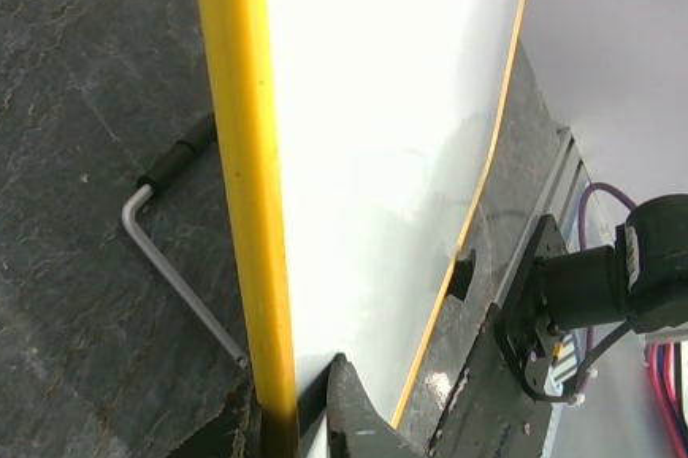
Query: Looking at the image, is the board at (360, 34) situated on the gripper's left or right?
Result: right
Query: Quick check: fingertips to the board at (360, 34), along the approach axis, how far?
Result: around 0.020 metres
